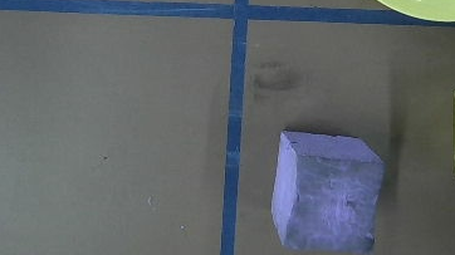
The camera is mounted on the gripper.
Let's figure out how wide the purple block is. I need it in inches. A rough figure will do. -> 3 in.
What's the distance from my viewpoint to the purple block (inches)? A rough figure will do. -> 15 in.
